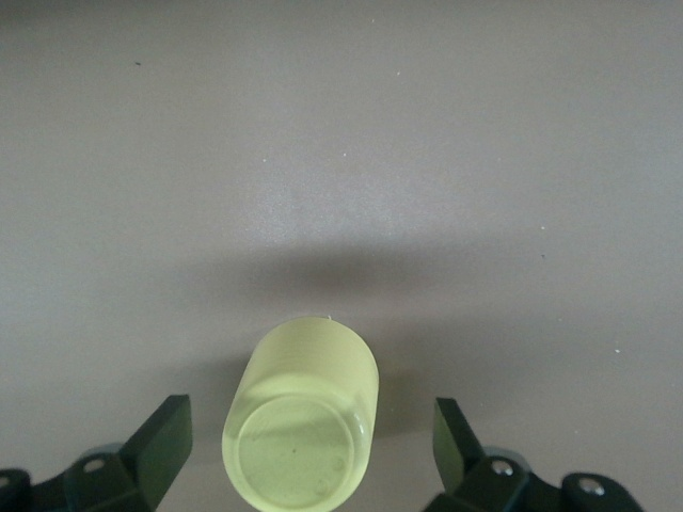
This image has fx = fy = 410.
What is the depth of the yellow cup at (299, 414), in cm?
16.1
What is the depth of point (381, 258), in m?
0.236
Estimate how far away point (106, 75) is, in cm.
23.5
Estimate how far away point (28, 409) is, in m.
0.238
